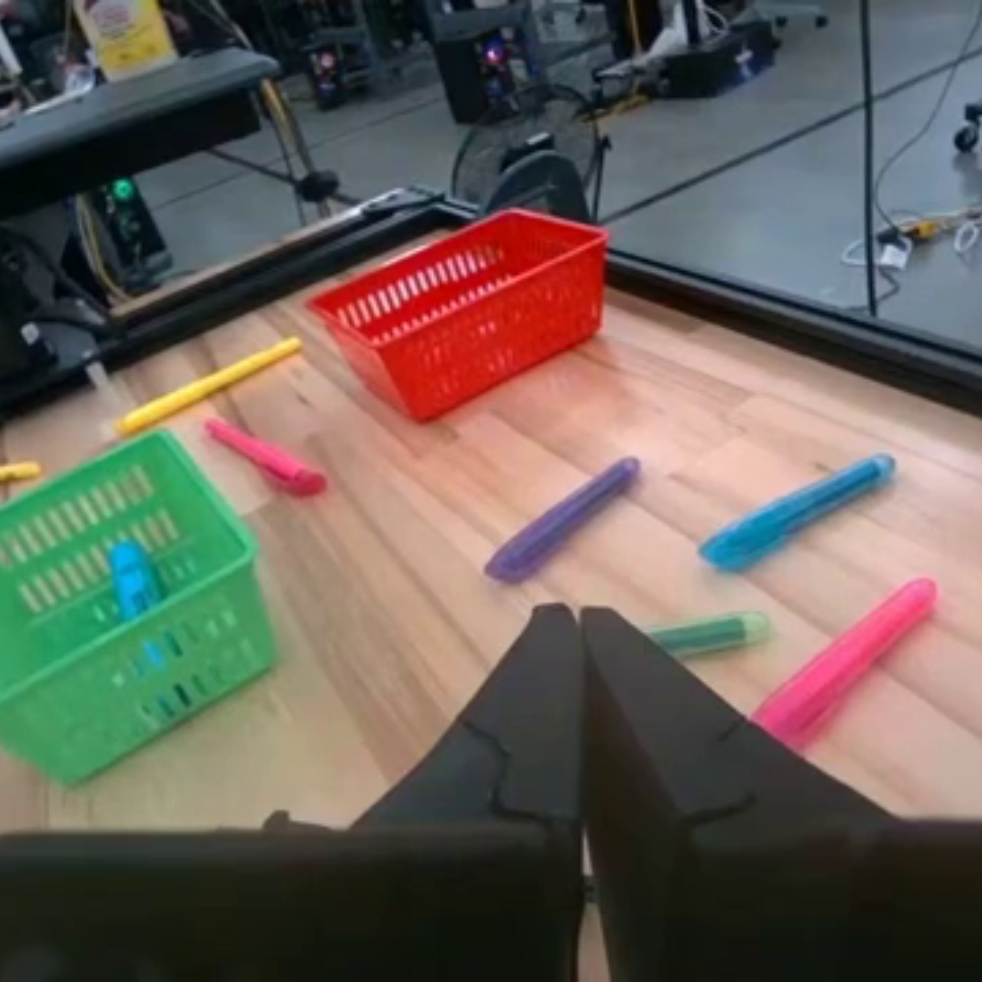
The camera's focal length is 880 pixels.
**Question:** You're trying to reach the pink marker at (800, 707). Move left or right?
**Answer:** Right.

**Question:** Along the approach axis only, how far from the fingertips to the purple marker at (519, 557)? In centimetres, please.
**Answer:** ~22.9 cm.

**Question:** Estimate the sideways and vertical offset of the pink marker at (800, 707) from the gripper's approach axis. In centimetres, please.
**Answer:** Right: 8.1 cm, then down: 9.4 cm.

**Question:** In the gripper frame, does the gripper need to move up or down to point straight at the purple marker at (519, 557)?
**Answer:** Down.

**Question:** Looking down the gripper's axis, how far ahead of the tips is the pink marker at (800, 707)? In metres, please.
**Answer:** ~0.126 m.

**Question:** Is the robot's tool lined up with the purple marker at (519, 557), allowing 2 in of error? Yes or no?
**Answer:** No.

